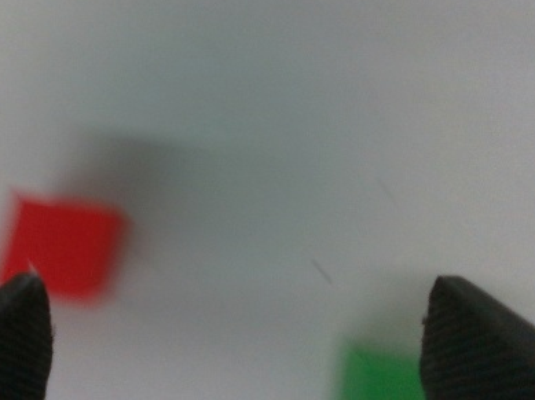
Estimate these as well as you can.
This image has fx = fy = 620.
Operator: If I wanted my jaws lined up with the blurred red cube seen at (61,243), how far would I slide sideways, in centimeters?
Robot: 7.4 cm to the left
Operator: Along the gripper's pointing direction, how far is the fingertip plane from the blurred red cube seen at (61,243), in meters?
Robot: roughly 0.158 m
